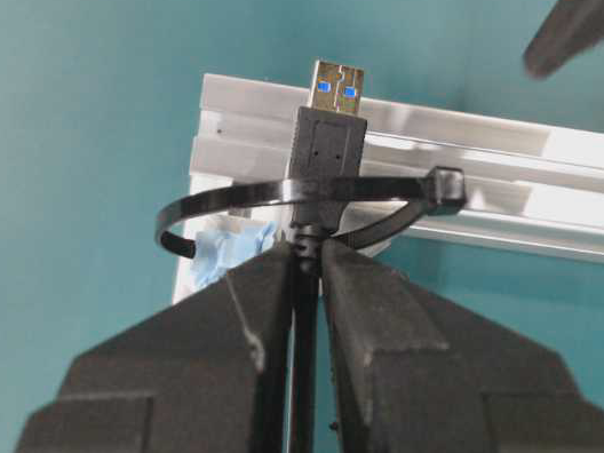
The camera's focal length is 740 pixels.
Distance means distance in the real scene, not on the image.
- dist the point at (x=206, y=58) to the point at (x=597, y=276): 0.129 m
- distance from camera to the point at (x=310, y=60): 0.222 m
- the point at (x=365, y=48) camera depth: 0.225 m
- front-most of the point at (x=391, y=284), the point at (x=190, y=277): the point at (x=391, y=284)
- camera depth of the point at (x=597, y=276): 0.212 m
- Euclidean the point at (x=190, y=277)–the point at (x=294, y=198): 0.038 m
